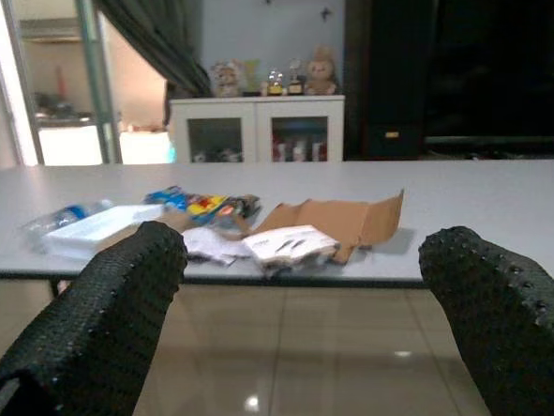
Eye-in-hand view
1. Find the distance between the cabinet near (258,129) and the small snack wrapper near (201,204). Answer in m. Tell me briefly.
The distance is about 0.883 m.
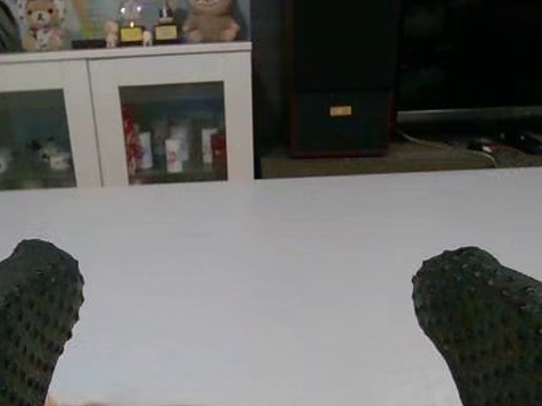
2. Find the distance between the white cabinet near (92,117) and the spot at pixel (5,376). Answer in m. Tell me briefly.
The distance is about 1.099 m.
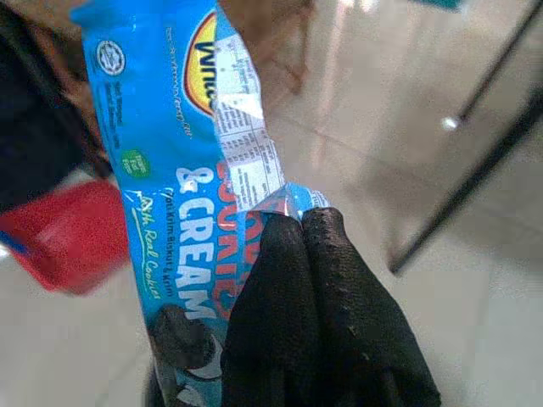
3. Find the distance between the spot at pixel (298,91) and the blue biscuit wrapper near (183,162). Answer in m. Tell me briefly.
The distance is about 0.944 m.
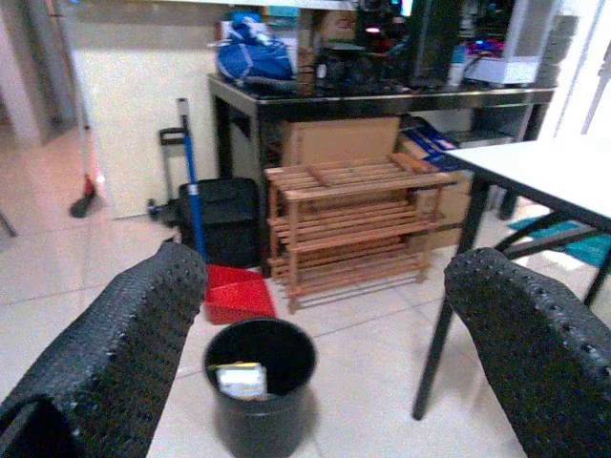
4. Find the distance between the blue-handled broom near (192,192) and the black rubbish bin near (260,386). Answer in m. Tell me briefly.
The distance is about 0.570 m.
